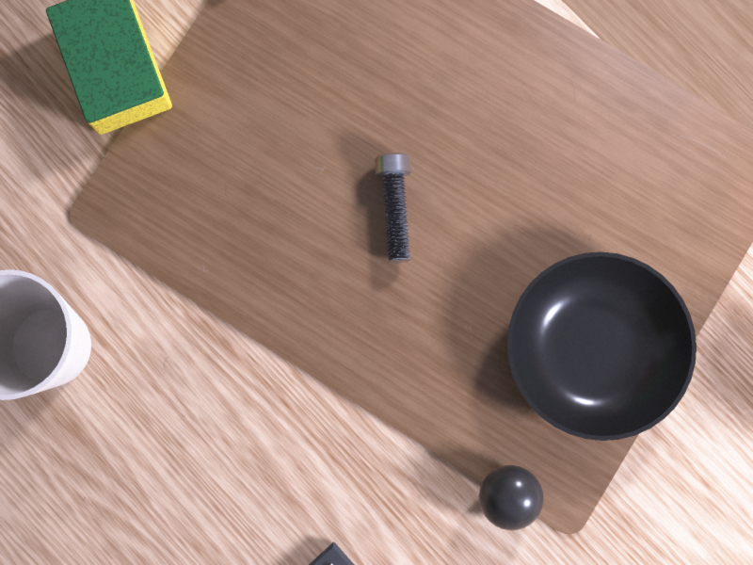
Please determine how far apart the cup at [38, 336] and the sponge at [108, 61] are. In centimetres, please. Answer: Approximately 19.6 centimeters.
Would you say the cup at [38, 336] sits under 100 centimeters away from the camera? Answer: Yes.
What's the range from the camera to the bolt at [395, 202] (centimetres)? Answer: Approximately 82.0 centimeters.
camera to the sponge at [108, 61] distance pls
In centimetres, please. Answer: Approximately 81.6 centimeters.
